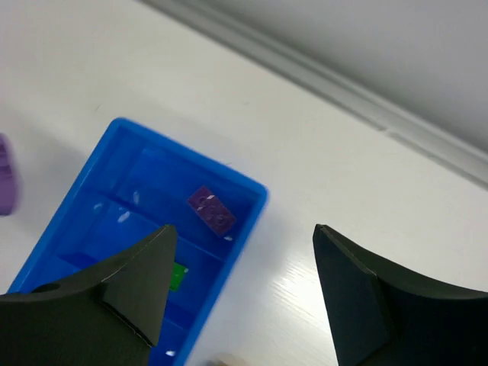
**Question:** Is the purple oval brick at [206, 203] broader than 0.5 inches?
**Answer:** yes

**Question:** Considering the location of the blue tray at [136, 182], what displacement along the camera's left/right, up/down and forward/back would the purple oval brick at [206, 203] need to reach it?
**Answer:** left by 3.9 inches, then up by 1.1 inches, then forward by 1.1 inches

